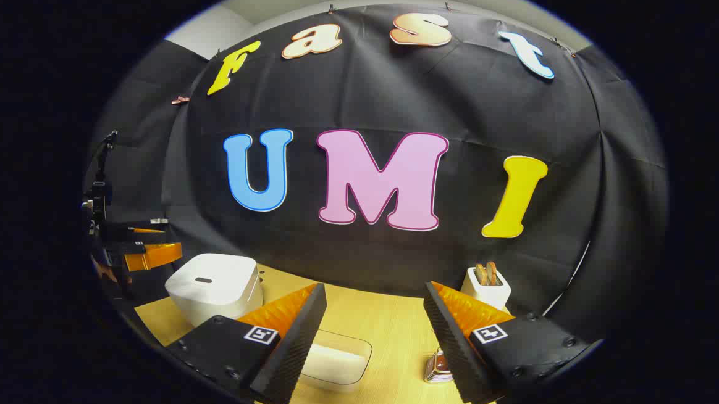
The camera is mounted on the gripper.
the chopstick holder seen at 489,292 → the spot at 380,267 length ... 36.5 cm.
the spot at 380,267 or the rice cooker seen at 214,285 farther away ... The spot at 380,267.
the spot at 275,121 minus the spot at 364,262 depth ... -9.8 cm.
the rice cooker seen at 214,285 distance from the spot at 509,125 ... 91.3 cm.
